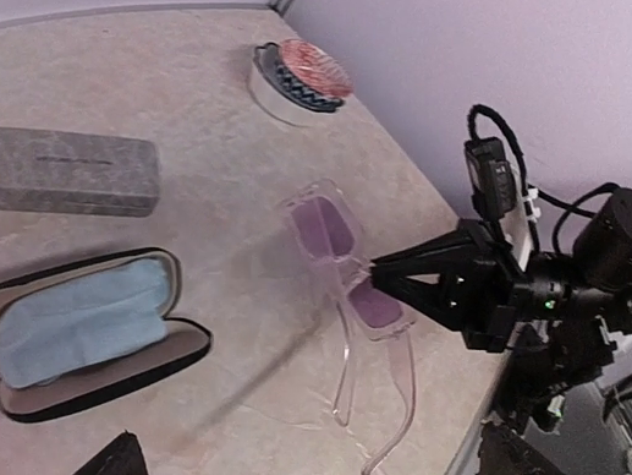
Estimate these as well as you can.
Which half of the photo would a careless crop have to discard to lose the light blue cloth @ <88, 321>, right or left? left
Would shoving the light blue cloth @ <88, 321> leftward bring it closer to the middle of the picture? no
